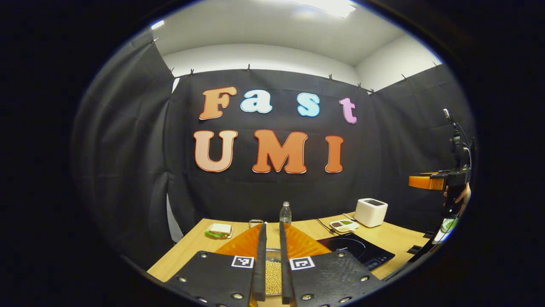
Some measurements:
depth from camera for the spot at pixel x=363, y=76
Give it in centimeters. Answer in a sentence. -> The range from the camera to the spot at pixel x=363, y=76 is 104.3 cm.
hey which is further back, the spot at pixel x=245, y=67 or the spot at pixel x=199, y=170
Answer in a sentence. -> Comparing the spot at pixel x=245, y=67 with the spot at pixel x=199, y=170, the object at greater depth is the spot at pixel x=245, y=67.
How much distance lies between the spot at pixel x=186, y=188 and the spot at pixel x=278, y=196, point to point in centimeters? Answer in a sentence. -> Going straight from the spot at pixel x=186, y=188 to the spot at pixel x=278, y=196 covers 69.2 cm.
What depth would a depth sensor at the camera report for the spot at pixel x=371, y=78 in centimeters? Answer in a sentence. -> Looking through the camera, the spot at pixel x=371, y=78 is about 91.9 cm away.
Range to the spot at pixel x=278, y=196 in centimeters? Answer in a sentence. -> Seen from the camera, the spot at pixel x=278, y=196 lies at a depth of 92.2 cm.
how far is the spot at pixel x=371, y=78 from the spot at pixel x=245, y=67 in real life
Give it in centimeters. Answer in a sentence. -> From the spot at pixel x=245, y=67 to the spot at pixel x=371, y=78 it is 130.2 cm.
